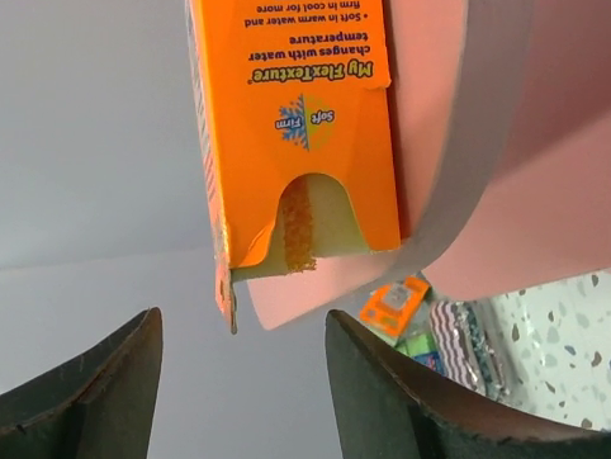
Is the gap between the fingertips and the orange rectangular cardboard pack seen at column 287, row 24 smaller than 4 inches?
Yes.
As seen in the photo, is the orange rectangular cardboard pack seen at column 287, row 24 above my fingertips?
Yes.
